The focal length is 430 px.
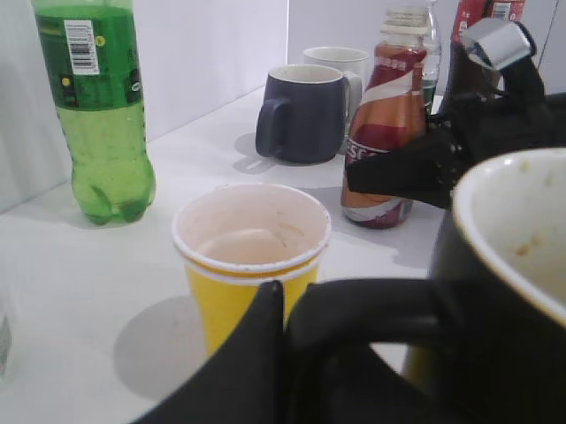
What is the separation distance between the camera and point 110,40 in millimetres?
279

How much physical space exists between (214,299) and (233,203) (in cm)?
6.1

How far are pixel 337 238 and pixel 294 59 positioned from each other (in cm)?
51.8

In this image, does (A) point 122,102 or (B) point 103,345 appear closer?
(B) point 103,345

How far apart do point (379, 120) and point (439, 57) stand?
16.7cm

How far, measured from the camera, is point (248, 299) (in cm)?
17.9

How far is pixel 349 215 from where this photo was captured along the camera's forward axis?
0.347 m

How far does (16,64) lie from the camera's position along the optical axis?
0.335 m

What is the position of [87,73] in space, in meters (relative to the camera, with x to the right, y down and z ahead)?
(-0.125, -0.079, 0.281)

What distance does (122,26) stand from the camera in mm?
283

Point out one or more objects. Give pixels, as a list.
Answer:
- cup (517, 275)

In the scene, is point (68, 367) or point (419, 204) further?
point (419, 204)

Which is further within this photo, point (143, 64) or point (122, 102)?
point (143, 64)

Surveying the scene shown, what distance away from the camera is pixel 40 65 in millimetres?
352

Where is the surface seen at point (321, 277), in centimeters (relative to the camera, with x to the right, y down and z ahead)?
(2.5, 5.4, 29.0)

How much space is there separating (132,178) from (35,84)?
11.6cm

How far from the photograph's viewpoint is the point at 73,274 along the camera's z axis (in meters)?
0.287

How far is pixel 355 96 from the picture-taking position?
0.480 m
